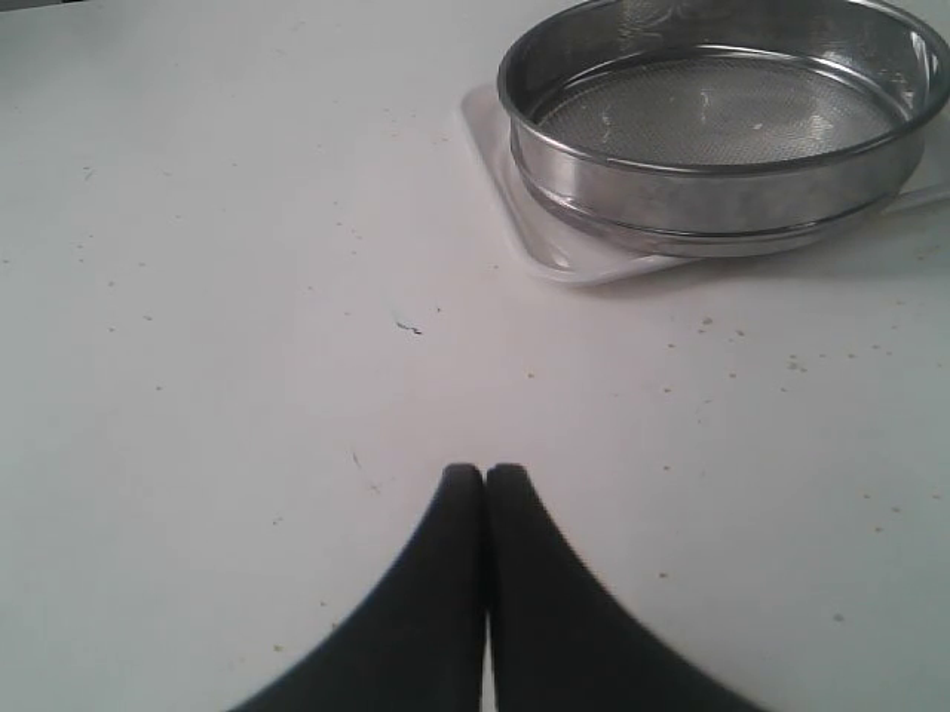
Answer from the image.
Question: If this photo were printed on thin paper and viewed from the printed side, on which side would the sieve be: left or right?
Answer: right

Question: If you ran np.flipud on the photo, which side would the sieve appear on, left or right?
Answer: right

